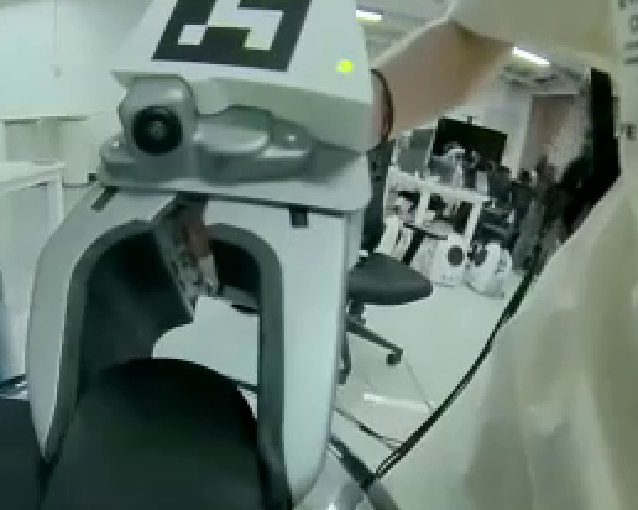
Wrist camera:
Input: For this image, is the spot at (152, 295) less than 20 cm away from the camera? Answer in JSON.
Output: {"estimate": true}
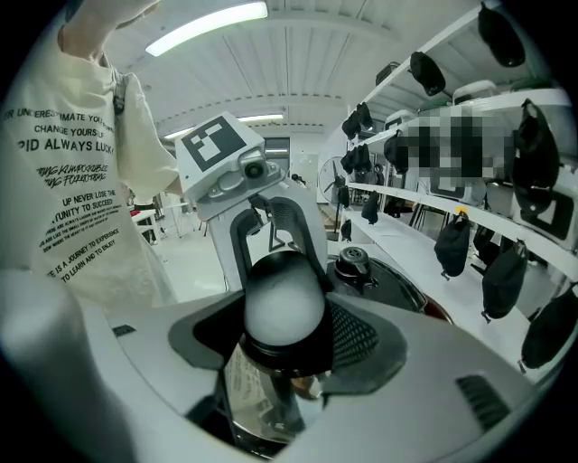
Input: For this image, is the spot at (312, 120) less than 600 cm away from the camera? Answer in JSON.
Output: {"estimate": true}
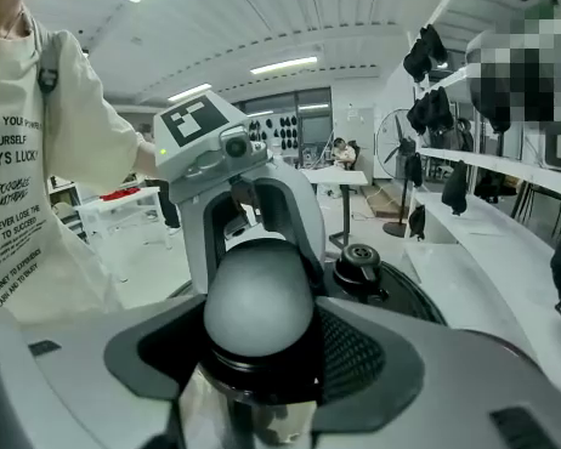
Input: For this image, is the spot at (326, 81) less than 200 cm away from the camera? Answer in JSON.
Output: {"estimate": false}
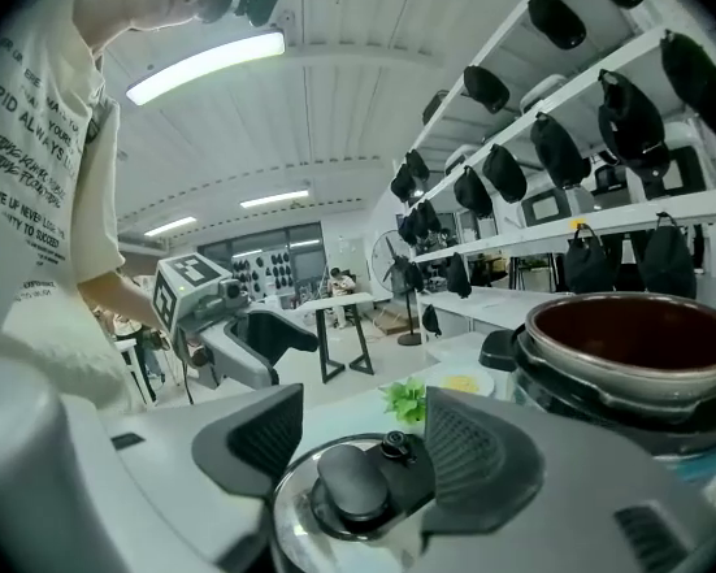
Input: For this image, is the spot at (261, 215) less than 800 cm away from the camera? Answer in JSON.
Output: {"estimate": true}
